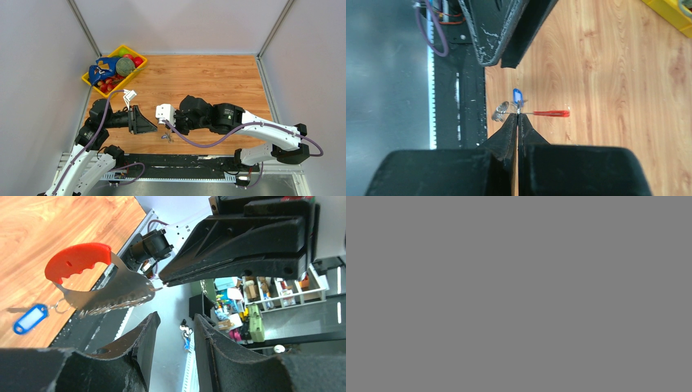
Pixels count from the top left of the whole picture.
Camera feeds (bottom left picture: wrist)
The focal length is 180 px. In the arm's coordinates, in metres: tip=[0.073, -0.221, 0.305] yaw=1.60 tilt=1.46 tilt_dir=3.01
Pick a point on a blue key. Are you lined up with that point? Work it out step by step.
Blue key: at (28, 318)
Spot straight below the gripper: (32, 350)
Gap right in the picture ≈ -0.025 m
Gap up in the picture ≈ 0.050 m
Picture right, in the arm's axes = (cos(yaw), sin(yaw)) = (cos(1.60), sin(1.60)) = (-0.029, 1.000)
Picture up, in the arm's axes = (-sin(yaw), cos(yaw)) = (-1.000, -0.029)
Move = gap right * picture right + gap up * picture up = -0.025 * (-0.029, 1.000) + 0.050 * (-1.000, -0.029) = (-0.049, -0.026) m
Goal = tip + move = (0.073, -0.221) + (-0.049, -0.026) = (0.024, -0.247) m
Distance to move = sqrt((-0.049)^2 + (-0.026)^2) = 0.055 m
Lined up (within 0.02 m)? 0.055 >= 0.02, so no
